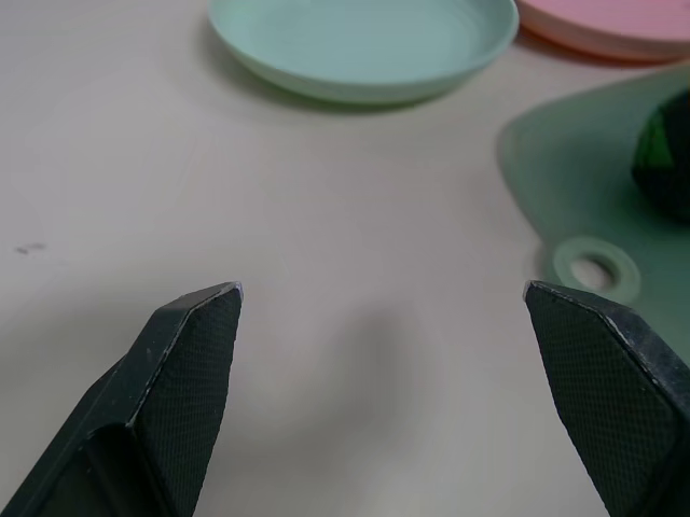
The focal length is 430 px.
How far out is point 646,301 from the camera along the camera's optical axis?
0.548 feet

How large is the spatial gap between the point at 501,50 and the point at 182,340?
10.25 inches

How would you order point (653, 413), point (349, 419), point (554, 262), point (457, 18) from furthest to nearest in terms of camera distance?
1. point (457, 18)
2. point (554, 262)
3. point (349, 419)
4. point (653, 413)

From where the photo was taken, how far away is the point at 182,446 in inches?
2.65

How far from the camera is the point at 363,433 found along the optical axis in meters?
0.129

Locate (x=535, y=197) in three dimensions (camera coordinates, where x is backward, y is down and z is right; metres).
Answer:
(-0.203, -0.030, 0.091)

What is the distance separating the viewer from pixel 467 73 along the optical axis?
239 millimetres

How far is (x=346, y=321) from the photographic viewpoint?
16.0cm

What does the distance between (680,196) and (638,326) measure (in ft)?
0.483

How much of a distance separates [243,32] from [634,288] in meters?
0.256

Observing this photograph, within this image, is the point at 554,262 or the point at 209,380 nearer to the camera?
the point at 209,380

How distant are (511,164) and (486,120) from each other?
3.8 centimetres

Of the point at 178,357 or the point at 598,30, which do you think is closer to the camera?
the point at 178,357

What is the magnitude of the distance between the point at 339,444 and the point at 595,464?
0.230ft

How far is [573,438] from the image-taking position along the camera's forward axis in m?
0.083

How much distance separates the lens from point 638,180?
0.197m

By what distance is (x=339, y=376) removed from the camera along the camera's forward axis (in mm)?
144

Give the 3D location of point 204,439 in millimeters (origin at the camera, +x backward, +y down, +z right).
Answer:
(-75, 32, -25)

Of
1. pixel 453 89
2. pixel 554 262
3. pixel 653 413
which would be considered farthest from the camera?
pixel 453 89

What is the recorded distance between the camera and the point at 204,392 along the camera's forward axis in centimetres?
7.6

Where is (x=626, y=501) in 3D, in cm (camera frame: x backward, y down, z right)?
(-6.6, 3.8, 4.4)

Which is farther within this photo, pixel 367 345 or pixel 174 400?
pixel 367 345

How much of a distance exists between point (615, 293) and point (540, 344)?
0.320 feet
